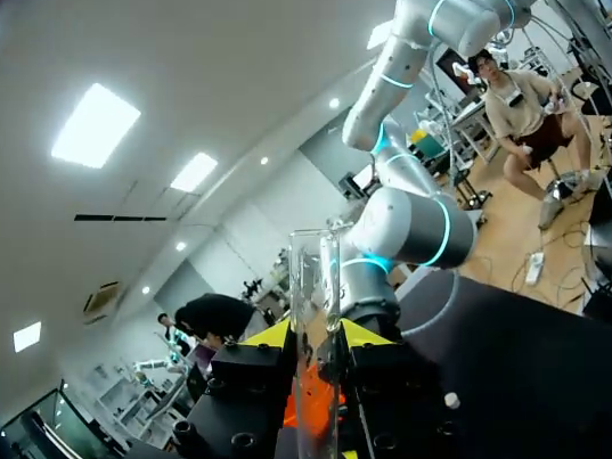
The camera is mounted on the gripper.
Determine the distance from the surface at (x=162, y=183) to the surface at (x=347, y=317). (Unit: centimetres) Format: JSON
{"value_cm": 292.0}
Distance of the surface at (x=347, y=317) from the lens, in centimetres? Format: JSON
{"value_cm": 28.6}
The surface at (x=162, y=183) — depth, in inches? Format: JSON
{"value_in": 98.7}
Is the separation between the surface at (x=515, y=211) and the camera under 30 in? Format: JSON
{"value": false}
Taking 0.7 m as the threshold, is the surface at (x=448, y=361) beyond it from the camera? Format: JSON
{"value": false}
